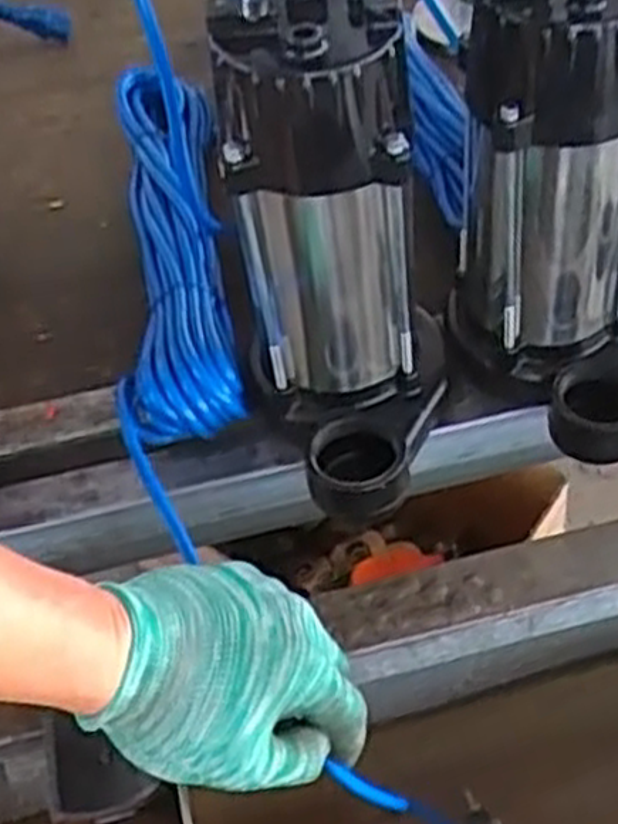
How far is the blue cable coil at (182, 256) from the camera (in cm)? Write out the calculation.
Edge pixels: (144, 67), (191, 440)
Physical size ≈ 24.8 cm
Size in the image = sqrt((191 - 144)^2 + (440 - 67)^2) = 376 px
Focal length ≈ 1040 px
Distance from the camera = focal length * physical size / size in the image = 1040 * 24.8 / 376 = 68.6 cm
